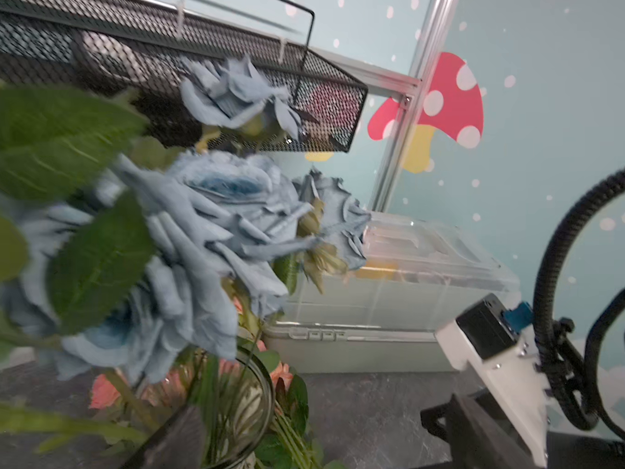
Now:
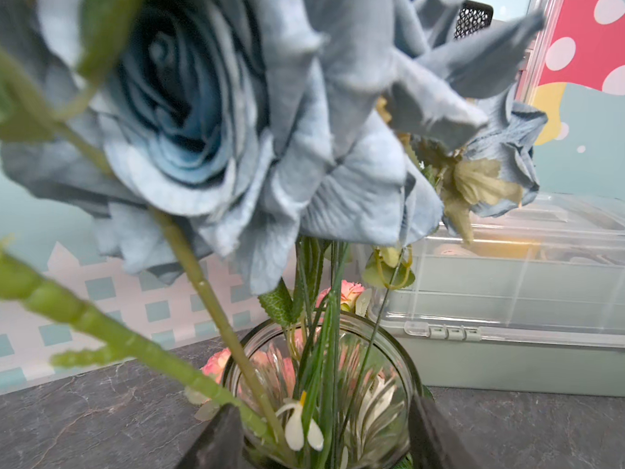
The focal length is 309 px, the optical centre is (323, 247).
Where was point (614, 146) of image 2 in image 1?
[461, 185]
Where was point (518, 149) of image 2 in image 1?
[351, 236]
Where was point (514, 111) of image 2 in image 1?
[350, 210]
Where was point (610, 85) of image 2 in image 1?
[462, 138]
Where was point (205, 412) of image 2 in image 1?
[101, 413]
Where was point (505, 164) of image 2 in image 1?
[343, 244]
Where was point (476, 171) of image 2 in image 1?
[323, 249]
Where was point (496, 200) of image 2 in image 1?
[334, 271]
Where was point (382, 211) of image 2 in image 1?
[226, 344]
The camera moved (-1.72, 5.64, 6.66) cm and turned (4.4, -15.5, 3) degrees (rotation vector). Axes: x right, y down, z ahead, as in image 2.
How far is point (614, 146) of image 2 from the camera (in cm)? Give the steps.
In image 1: (461, 185)
Lens distortion: small, but non-square pixels can throw off triangulation
Estimated depth ≈ 49.8 cm
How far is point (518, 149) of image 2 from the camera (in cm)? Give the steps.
In image 1: (351, 236)
Lens distortion: small, but non-square pixels can throw off triangulation
Estimated depth ≈ 16.7 cm
